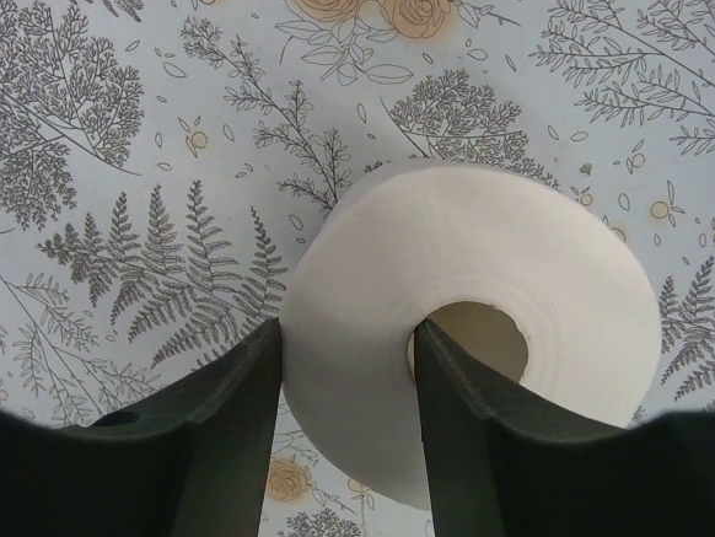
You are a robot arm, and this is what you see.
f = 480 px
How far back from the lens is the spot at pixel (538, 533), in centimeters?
5.8cm.
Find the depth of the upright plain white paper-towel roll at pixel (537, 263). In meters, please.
It's roughly 0.131m from the lens.
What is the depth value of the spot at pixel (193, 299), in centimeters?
24.3cm from the camera.
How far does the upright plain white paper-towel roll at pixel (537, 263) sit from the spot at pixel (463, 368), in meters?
It's about 0.045m.
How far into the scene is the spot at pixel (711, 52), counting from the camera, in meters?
Approximately 0.211m.
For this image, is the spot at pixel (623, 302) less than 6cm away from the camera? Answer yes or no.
No.
